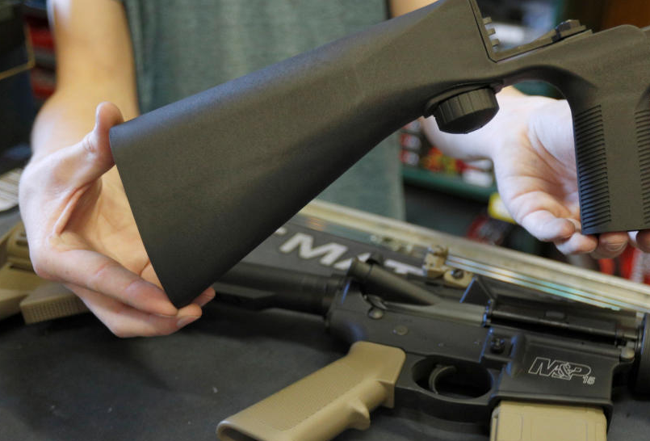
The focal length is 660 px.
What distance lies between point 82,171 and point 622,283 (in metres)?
0.58

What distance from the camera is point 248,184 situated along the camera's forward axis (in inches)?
18.5

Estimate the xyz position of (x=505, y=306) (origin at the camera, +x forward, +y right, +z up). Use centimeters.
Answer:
(63, 17, -8)

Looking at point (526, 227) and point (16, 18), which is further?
point (16, 18)

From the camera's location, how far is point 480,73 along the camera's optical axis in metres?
0.47

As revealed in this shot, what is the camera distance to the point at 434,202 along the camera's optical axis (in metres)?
1.78

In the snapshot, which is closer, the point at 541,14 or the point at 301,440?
the point at 301,440

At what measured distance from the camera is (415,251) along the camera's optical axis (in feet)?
2.68

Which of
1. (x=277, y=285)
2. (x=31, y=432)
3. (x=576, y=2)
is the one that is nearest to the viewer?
(x=31, y=432)

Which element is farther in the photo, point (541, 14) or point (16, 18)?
point (541, 14)

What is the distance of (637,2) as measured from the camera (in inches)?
55.3

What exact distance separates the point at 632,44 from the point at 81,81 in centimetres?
59

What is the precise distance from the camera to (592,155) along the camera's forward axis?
50 centimetres

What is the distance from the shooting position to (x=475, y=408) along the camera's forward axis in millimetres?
569

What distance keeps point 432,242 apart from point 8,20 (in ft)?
2.25

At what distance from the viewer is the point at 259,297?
689 millimetres

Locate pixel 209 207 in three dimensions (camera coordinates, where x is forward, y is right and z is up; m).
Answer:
(0.47, -0.08, 0.01)

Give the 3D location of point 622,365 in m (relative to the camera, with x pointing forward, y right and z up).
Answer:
(0.58, 0.26, -0.13)

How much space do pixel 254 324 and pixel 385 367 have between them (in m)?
0.18

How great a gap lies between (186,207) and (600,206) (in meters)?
0.31

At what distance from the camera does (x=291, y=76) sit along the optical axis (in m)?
0.47

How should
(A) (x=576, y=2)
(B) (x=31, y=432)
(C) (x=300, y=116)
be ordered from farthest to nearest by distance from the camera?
(A) (x=576, y=2) > (B) (x=31, y=432) > (C) (x=300, y=116)

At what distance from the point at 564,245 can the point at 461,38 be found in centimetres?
19
